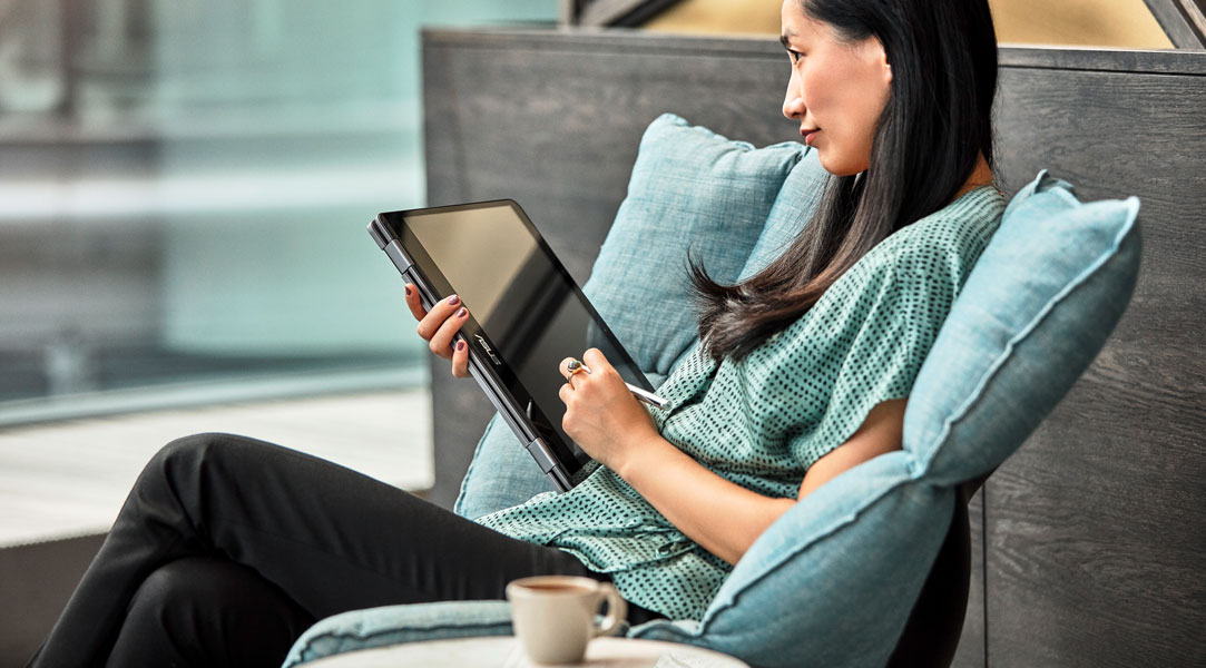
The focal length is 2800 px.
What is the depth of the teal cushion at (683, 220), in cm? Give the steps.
Endpoints: (805, 146), (623, 346)
Physical span ~ 32.2 cm
Span in pixels = sqrt((805 - 623)**2 + (346 - 146)**2) = 270 px
Distance = focal length * physical span / span in pixels = 2800 * 32.2 / 270 = 333.9 cm
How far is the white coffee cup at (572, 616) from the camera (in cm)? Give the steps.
Endpoints: (511, 614), (627, 614)
Physical span ~ 10.1 cm
Span in pixels = 627 - 511 = 116 px
Distance = focal length * physical span / span in pixels = 2800 * 10.1 / 116 = 243.8 cm
